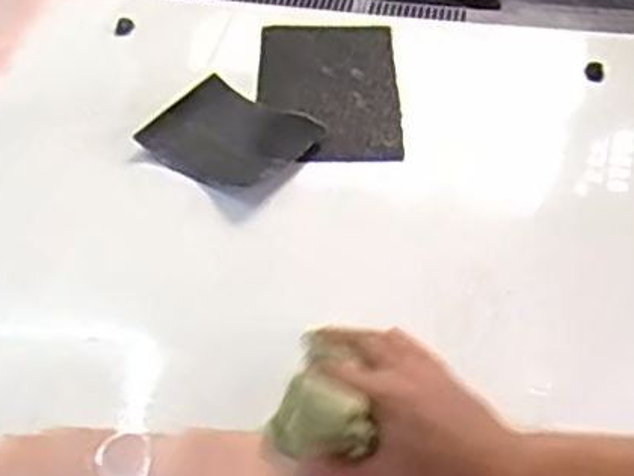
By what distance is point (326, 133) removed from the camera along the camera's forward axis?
84.0 cm

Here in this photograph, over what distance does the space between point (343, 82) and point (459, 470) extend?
0.46 metres

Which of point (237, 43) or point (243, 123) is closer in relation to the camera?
point (243, 123)

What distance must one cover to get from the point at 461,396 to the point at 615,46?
59.5 cm

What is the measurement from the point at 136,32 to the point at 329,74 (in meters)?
0.23

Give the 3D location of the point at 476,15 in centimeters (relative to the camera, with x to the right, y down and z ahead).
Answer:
(18.4, -25.6, 100.9)

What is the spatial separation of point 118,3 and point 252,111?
255 mm

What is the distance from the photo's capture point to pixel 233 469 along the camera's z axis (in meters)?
0.58

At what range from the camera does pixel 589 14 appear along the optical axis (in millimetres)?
1023

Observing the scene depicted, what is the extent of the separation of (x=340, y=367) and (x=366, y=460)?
2.34 inches

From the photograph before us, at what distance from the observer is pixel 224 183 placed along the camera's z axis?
0.77 meters

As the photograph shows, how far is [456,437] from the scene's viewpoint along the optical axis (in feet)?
1.77

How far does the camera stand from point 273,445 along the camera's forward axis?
0.60 metres

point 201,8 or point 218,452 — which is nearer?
point 218,452

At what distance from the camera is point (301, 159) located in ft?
2.63

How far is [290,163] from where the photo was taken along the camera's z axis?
0.79m

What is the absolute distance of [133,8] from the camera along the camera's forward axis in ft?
3.24

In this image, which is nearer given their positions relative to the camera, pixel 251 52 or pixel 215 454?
pixel 215 454

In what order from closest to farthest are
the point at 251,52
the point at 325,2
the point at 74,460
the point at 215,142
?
1. the point at 74,460
2. the point at 215,142
3. the point at 251,52
4. the point at 325,2

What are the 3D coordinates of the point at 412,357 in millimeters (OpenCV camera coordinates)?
(64, 80, 598)

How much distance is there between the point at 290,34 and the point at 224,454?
1.652 feet

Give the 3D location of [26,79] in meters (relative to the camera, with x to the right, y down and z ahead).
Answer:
(-0.297, -0.162, 0.897)

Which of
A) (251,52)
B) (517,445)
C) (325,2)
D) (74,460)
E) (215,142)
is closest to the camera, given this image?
(517,445)
